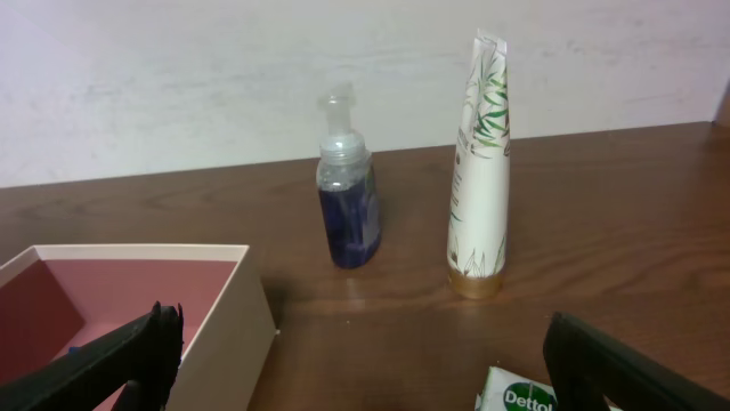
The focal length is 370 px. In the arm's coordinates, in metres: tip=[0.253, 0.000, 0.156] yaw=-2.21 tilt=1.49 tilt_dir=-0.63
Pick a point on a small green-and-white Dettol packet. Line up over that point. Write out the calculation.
Small green-and-white Dettol packet: pixel (513, 393)
Spot straight below the gripper: below the image
Error right in the image ≈ 0.069 m
Error up in the image ≈ 0.069 m
Image right, in the arm's axes = (cos(yaw), sin(yaw)) = (cos(-2.21), sin(-2.21)) = (-0.597, -0.803)
Image up, in the arm's axes = (-sin(yaw), cos(yaw)) = (0.803, -0.597)
Move = error right × image right + error up × image up = 0.069 × (-0.597, -0.803) + 0.069 × (0.803, -0.597) = (0.014, -0.097) m
Target = tip + move = (0.253, 0.000) + (0.014, -0.097) = (0.267, -0.097) m
Distance to move = √(0.014² + (-0.097)²) = 0.098 m
Lined up already (within 0.02 m)? 0.098 ≥ 0.02, so no
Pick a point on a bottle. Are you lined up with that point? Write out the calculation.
Bottle: pixel (346, 176)
Spot straight below the gripper: below the image
Error right in the image ≈ -0.025 m
Error up in the image ≈ 0.231 m
Image right, in the arm's axes = (cos(yaw), sin(yaw)) = (cos(-2.21), sin(-2.21)) = (-0.597, -0.803)
Image up, in the arm's axes = (-sin(yaw), cos(yaw)) = (0.803, -0.597)
Move = error right × image right + error up × image up = -0.025 × (-0.597, -0.803) + 0.231 × (0.803, -0.597) = (0.200, -0.118) m
Target = tip + move = (0.253, 0.000) + (0.200, -0.118) = (0.453, -0.118) m
Distance to move = √(0.200² + (-0.118)²) = 0.232 m
Lined up (within 0.02 m)? 0.232 ≥ 0.02, so no
